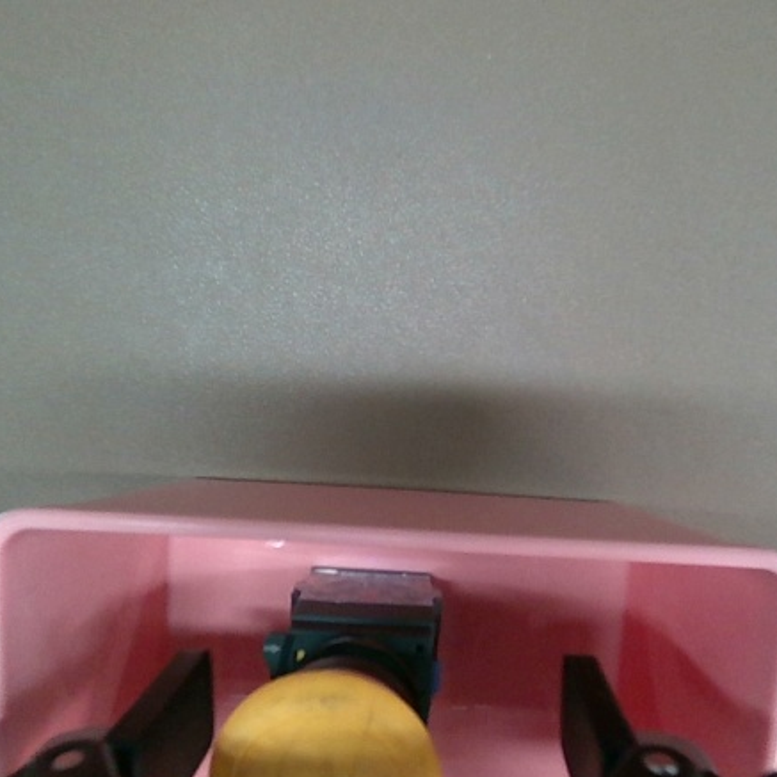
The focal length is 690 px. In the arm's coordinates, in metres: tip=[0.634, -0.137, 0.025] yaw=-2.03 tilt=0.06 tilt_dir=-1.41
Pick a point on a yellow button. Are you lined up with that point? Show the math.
Yellow button: pixel (329, 767)
Going straight down, the gripper lands at: (393, 679)
Offset right in the picture ≈ -0.009 m
Offset up in the picture ≈ 0.012 m (measured in the arm's xy plane; from this camera angle, the point appears below the landing spot)
Picture right, in the arm's axes = (cos(yaw), sin(yaw)) = (cos(-2.03), sin(-2.03)) = (-0.443, -0.896)
Picture up, in the arm's axes = (-sin(yaw), cos(yaw)) = (0.896, -0.443)
Move = offset right · picture right + offset up · picture up = -0.009 · (-0.443, -0.896) + 0.012 · (0.896, -0.443) = (0.015, 0.003) m
Target = tip + move = (0.634, -0.137) + (0.015, 0.003) = (0.649, -0.134) m
Distance to move = √(0.015² + 0.003²) = 0.015 m
Lined up (within 0.02 m)? 0.015 < 0.02, so yes
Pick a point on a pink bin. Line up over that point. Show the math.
Pink bin: pixel (701, 623)
Going straight down, the gripper lands at: (393, 679)
Offset right in the picture ≈ 0.069 m
Offset up in the picture ≈ 0.016 m
Picture right, in the arm's axes = (cos(yaw), sin(yaw)) = (cos(-2.03), sin(-2.03)) = (-0.443, -0.896)
Picture up, in the arm's axes = (-sin(yaw), cos(yaw)) = (0.896, -0.443)
Move = offset right · picture right + offset up · picture up = 0.069 · (-0.443, -0.896) + 0.016 · (0.896, -0.443) = (-0.016, -0.069) m
Target = tip + move = (0.634, -0.137) + (-0.016, -0.069) = (0.618, -0.206) m
Distance to move = √((-0.016)² + (-0.069)²) = 0.071 m
Lined up already (within 0.02 m)? 0.071 ≥ 0.02, so no
